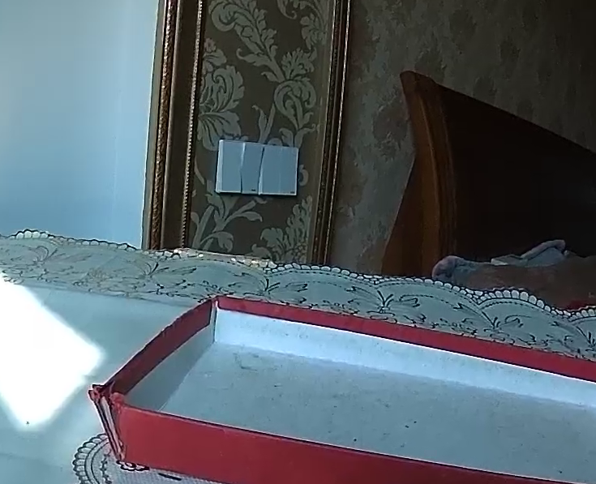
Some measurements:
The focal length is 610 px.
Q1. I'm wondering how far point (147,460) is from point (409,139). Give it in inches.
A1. 49.4

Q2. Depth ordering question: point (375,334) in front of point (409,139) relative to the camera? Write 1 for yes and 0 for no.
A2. 1

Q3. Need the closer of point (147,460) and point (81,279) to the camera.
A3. point (147,460)

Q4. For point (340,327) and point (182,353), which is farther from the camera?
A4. point (340,327)

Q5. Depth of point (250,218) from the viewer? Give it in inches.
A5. 42.2

